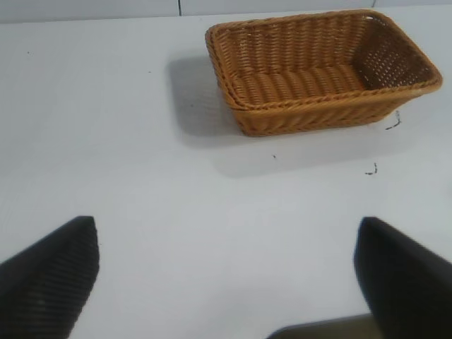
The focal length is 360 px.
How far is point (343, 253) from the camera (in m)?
0.372
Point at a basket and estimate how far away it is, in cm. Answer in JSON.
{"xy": [321, 70], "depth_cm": 54.0}
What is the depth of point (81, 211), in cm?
38.8
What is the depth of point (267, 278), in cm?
35.0
